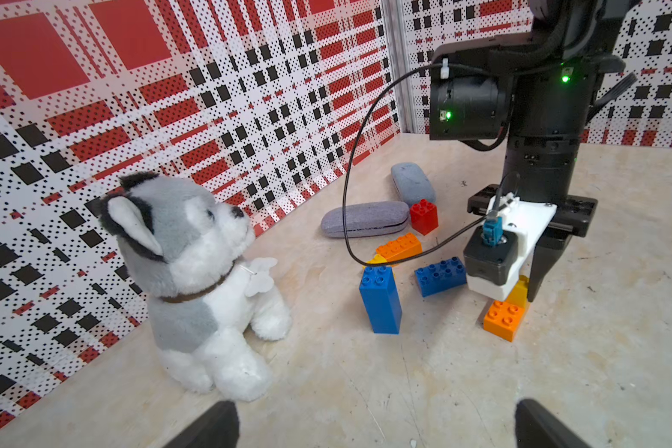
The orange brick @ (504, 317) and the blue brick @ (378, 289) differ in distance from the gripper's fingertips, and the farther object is the orange brick.
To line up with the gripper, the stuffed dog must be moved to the right in this image.
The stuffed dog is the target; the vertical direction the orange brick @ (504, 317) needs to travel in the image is up.
